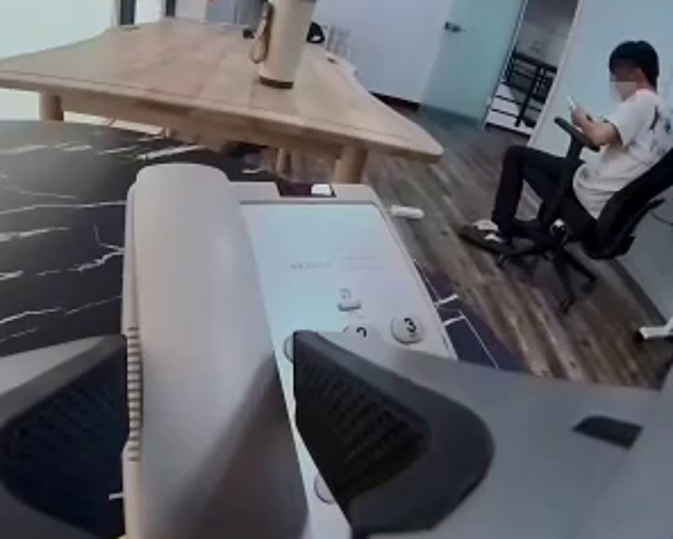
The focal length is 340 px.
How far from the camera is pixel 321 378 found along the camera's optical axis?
3.63 inches

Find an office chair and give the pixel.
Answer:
(617, 221)

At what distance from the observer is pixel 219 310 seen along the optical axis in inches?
4.02

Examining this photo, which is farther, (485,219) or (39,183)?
(485,219)

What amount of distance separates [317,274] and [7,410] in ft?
0.485

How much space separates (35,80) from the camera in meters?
0.306

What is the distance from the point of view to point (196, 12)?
198.8 cm

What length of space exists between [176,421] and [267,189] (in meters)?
0.145

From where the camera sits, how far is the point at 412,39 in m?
3.160

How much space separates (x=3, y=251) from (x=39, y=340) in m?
0.081

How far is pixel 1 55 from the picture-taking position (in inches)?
22.89

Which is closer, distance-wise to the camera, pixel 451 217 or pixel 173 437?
pixel 173 437

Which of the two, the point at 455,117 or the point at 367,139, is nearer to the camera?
the point at 367,139

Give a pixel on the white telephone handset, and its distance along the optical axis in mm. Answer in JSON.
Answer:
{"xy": [201, 428], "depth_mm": 86}

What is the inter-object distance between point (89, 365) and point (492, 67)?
14.567ft

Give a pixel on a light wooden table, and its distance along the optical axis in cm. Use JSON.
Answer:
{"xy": [239, 78], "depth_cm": 53.4}

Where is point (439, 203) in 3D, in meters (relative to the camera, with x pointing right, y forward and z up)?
(0.628, 2.121, 0.371)

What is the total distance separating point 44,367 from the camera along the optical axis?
0.196 ft

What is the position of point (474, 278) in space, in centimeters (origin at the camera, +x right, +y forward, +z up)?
(62.3, 165.3, -5.6)

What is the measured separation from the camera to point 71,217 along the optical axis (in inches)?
8.11

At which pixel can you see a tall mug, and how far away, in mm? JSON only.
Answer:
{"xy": [283, 30], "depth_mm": 474}
